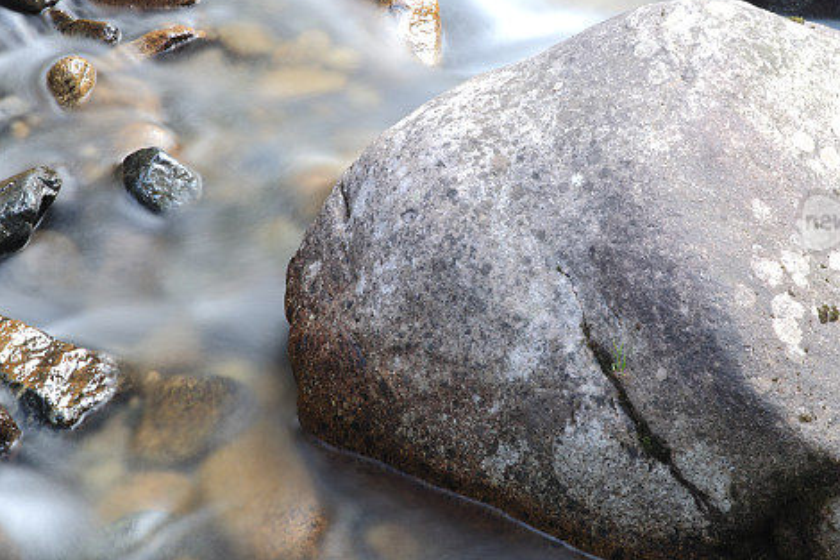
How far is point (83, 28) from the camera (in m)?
5.723
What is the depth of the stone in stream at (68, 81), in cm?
539.1
